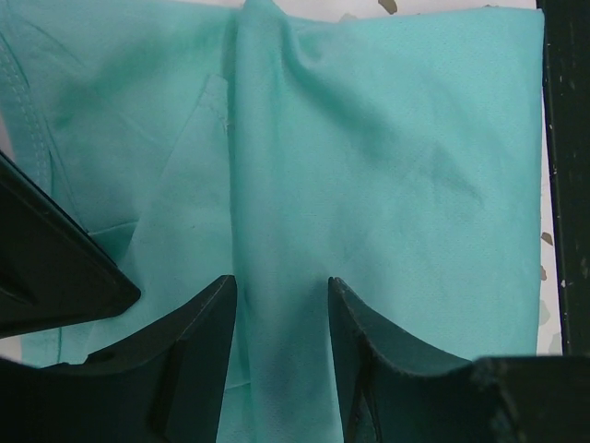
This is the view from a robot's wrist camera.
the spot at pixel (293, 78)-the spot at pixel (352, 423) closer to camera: spot at pixel (352, 423)
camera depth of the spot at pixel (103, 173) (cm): 15.6
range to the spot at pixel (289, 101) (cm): 15.7
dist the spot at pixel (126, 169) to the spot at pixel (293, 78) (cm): 8.3
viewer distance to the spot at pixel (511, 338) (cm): 16.0
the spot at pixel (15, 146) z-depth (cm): 14.8
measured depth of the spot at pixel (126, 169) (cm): 15.8
